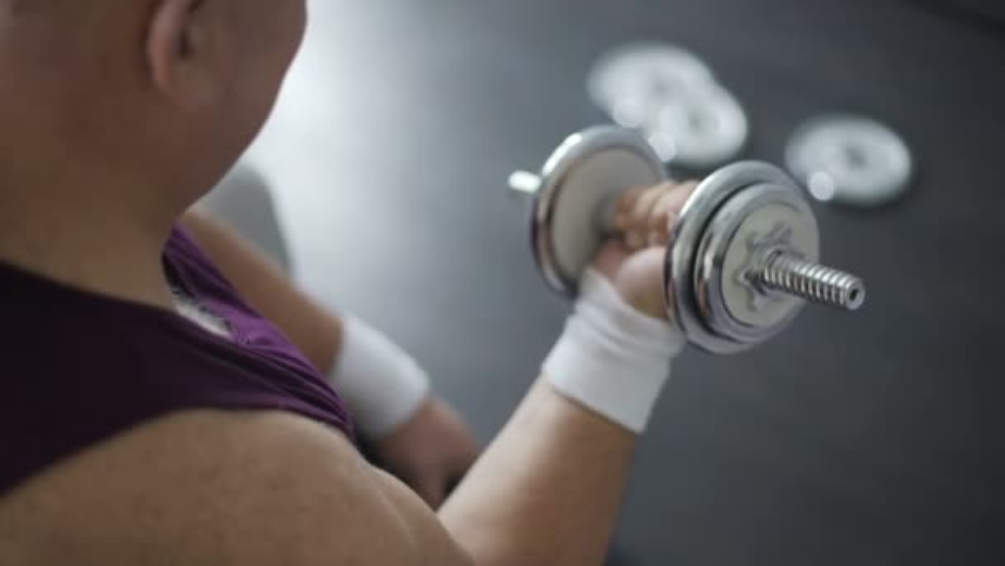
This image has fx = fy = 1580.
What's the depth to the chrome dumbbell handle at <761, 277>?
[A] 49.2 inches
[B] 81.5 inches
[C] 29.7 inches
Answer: A
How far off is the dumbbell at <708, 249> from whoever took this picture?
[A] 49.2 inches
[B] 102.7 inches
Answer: A
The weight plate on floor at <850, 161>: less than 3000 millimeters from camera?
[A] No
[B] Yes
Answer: B
